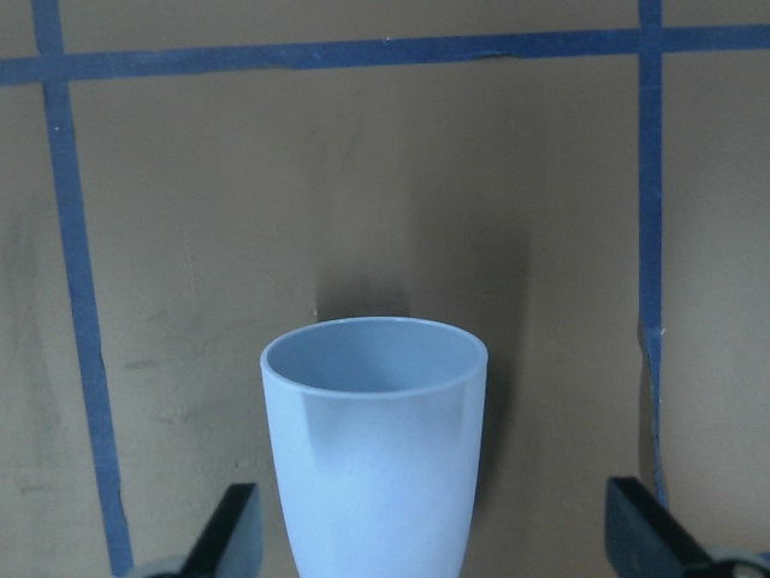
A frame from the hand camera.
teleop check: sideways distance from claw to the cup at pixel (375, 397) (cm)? Left 1.5cm.
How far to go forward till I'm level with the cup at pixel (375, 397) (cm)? About 0.7cm.
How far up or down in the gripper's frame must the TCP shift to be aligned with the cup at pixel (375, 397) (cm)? Up 2.5cm.
